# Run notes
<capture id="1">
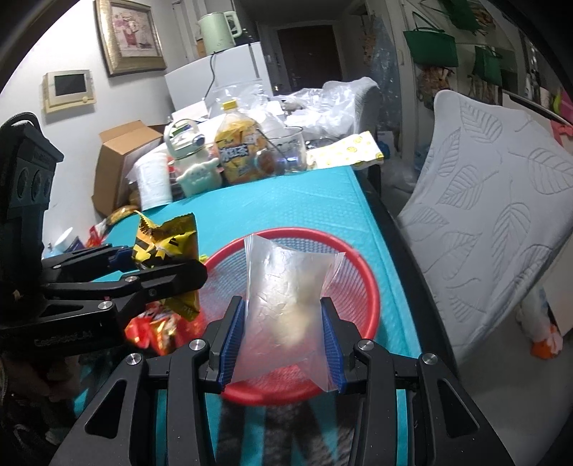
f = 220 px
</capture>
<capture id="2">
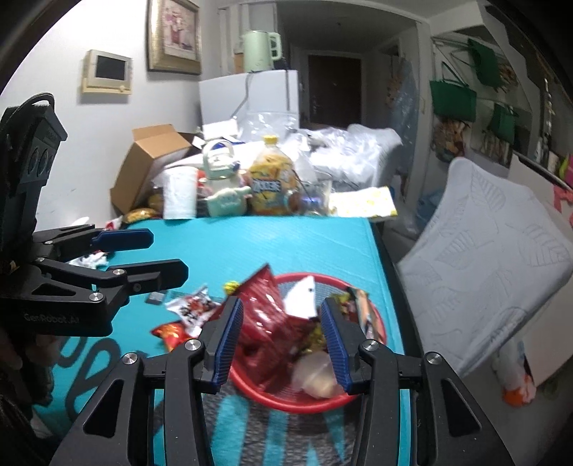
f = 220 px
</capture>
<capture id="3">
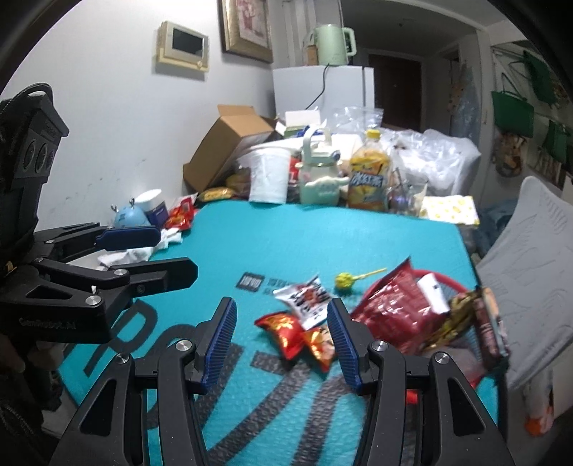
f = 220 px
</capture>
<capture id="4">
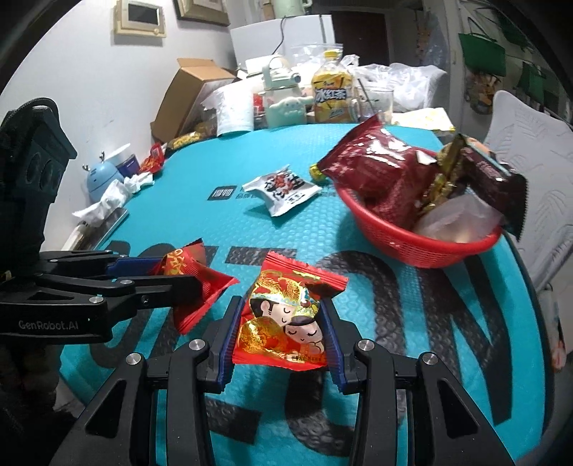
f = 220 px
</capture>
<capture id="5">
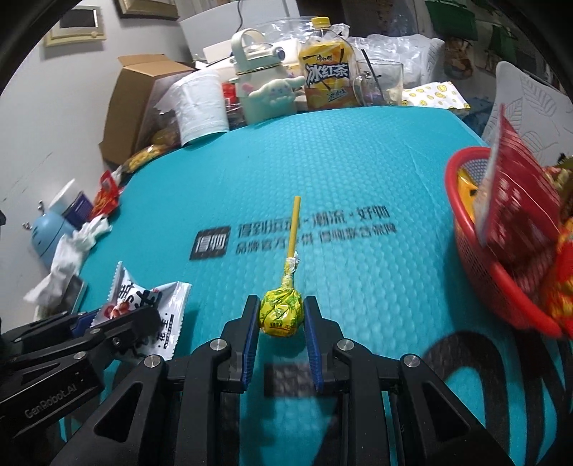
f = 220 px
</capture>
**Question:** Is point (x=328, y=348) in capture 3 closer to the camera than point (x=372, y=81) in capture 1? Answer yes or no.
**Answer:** Yes.

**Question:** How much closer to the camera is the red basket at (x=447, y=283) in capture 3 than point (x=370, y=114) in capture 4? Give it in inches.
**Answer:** 6.7 in.

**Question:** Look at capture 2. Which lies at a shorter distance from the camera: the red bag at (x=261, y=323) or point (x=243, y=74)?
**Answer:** The red bag at (x=261, y=323).

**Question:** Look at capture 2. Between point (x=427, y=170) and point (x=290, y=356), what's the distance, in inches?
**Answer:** 82.0 in.

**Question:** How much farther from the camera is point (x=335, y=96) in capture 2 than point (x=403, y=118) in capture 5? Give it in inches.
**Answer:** 110.1 in.

